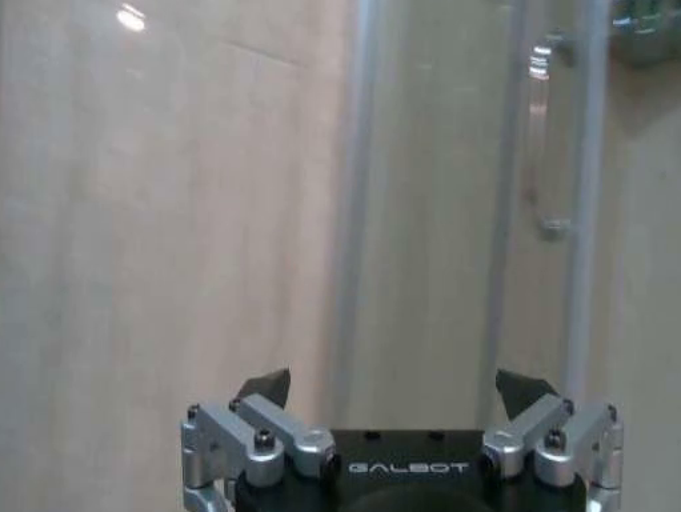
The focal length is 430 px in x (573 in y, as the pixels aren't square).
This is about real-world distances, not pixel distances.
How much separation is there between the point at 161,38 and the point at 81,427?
1.516ft

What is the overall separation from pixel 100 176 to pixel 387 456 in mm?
657

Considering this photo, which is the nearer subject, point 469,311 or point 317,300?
point 469,311

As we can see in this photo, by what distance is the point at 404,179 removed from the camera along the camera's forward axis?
2.173ft

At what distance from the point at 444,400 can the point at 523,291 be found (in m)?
0.154

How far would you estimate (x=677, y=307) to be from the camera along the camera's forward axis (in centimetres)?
102.7

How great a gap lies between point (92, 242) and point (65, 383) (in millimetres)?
161

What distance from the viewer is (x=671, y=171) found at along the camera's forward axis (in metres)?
1.060

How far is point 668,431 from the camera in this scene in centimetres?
103.0

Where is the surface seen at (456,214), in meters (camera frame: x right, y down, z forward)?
(0.148, -0.041, 0.544)

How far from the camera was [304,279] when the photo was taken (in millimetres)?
807

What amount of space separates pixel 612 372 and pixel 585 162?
0.962m

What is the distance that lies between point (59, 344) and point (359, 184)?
50.1 centimetres

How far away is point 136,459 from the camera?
720 mm

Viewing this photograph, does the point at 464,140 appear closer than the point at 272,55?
Yes

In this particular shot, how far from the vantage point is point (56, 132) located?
64.5 centimetres

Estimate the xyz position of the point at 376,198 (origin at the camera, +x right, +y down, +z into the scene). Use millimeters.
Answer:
(63, -76, 744)

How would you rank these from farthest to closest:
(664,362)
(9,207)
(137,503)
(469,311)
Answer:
(664,362) > (137,503) > (9,207) > (469,311)

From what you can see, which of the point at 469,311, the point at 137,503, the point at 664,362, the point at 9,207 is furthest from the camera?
the point at 664,362

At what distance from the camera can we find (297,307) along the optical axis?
0.807 meters

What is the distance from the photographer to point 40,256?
25.60 inches

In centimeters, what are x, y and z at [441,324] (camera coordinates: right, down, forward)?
(13.2, 6.6, 55.7)

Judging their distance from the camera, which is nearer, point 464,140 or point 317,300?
point 464,140
